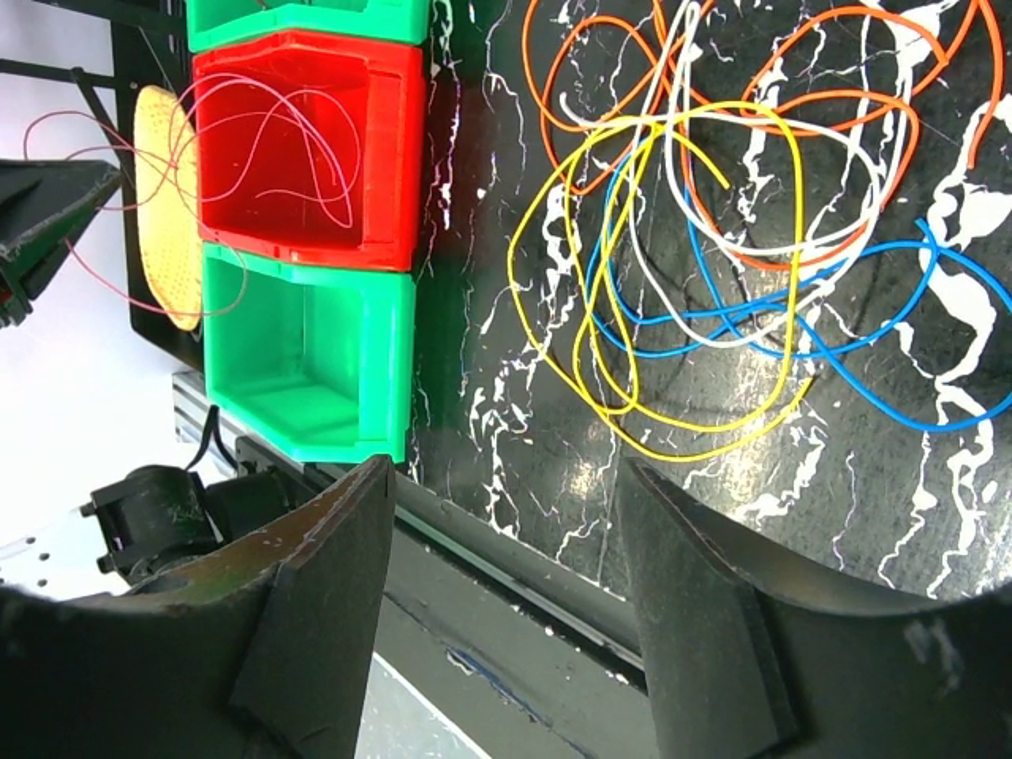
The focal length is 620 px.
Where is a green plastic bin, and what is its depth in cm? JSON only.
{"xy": [307, 362], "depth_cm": 51.0}
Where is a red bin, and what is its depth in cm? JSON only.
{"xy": [328, 196], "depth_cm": 45.3}
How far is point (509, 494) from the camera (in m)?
0.367
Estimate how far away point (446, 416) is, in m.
0.399
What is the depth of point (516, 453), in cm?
35.8
